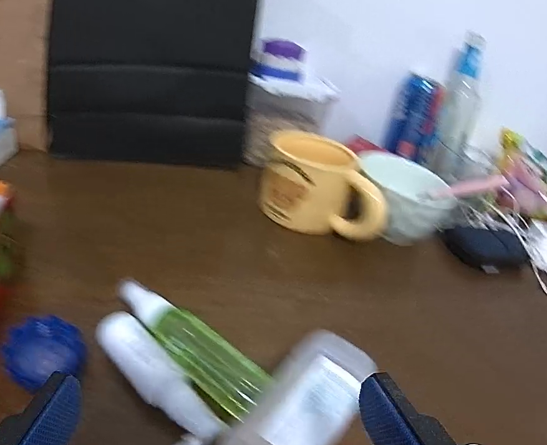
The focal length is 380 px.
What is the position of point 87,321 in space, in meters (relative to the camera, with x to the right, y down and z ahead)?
(-0.131, 0.069, 0.243)

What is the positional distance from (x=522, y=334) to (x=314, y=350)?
294mm

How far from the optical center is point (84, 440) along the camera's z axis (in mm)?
170

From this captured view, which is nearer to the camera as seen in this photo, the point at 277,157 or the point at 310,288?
the point at 310,288

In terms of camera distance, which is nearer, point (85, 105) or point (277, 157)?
point (277, 157)

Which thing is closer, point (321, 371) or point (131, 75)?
point (321, 371)

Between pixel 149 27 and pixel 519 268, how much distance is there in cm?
55.9

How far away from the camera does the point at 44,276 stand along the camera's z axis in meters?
0.27

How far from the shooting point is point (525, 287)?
414 mm

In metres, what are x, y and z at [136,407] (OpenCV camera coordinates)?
(-0.079, 0.109, 0.198)

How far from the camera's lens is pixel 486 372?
0.921 feet

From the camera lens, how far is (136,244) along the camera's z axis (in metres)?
0.33

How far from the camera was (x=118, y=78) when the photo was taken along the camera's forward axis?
1.351ft

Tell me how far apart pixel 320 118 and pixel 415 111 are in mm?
172

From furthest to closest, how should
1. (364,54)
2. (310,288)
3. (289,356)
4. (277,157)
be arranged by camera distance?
1. (364,54)
2. (277,157)
3. (310,288)
4. (289,356)

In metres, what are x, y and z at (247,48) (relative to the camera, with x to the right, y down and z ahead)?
(-0.024, -0.204, 0.417)

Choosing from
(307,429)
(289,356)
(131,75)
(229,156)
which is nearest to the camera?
(307,429)

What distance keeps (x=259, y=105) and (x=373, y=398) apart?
420 millimetres

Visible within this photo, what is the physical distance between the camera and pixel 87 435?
17.2cm

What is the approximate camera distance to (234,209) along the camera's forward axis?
0.41 meters

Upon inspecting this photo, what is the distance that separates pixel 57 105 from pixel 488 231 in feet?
1.88

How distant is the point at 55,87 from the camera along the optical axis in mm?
400

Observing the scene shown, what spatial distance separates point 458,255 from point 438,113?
24.2 cm
